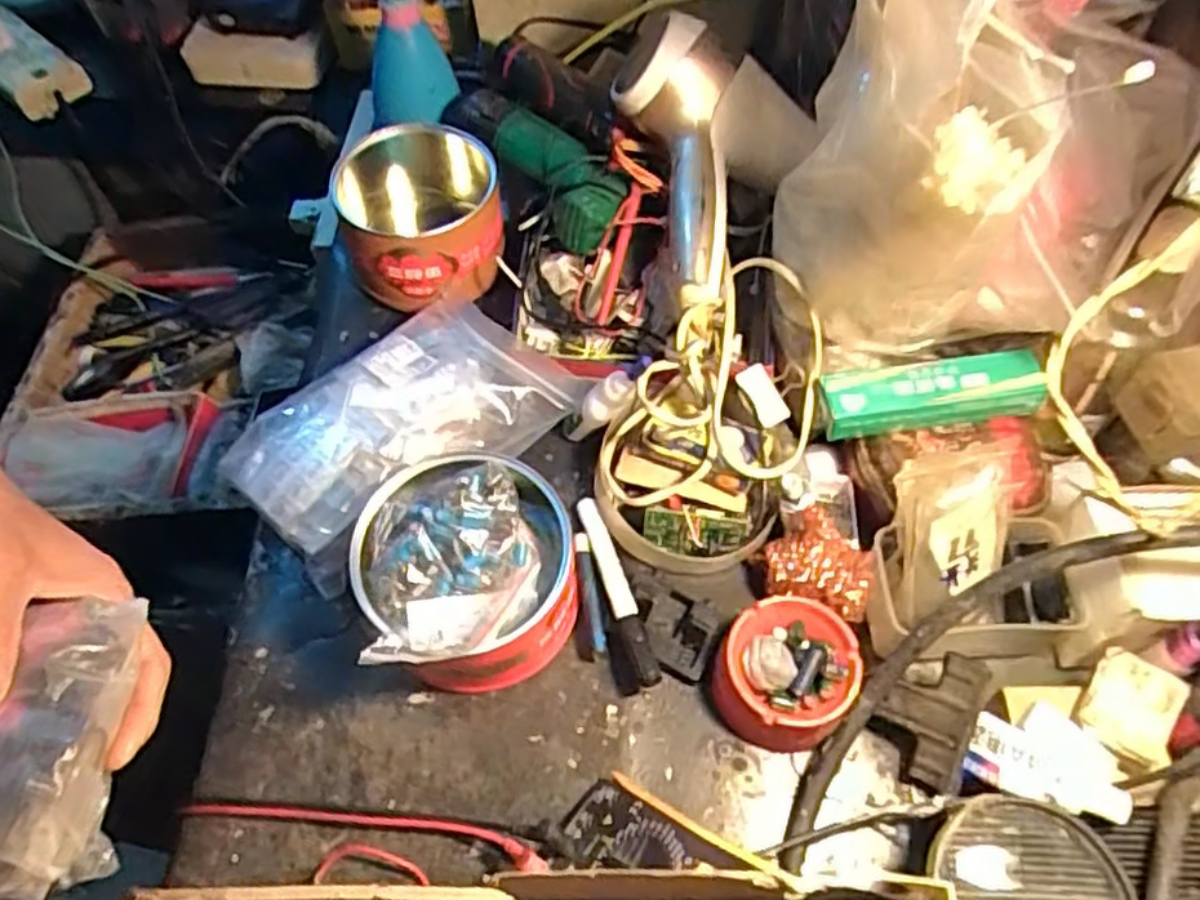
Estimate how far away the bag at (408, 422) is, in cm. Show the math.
Opposite edges: (274, 531), (520, 339)
Actual size ~ 22.2 cm
Apparent size = sqrt((520 - 274)**2 + (531 - 339)**2) = 312 px
Focal length ~ 840 px
Distance from the camera = focal length * actual size / apparent size = 840 * 22.2 / 312 = 59.8 cm
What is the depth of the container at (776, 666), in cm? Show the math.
Opposite edges: (786, 595), (786, 753)
Actual size ~ 9.6 cm
Apparent size = 753 - 595 = 158 px
Distance from the camera = focal length * actual size / apparent size = 840 * 9.6 / 158 = 51.0 cm
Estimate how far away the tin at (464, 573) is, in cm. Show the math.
Opposite edges: (462, 455), (464, 693)
Actual size ~ 14.8 cm
Apparent size = sqrt((464 - 462)**2 + (693 - 455)**2) = 238 px
Distance from the camera = focal length * actual size / apparent size = 840 * 14.8 / 238 = 52.2 cm
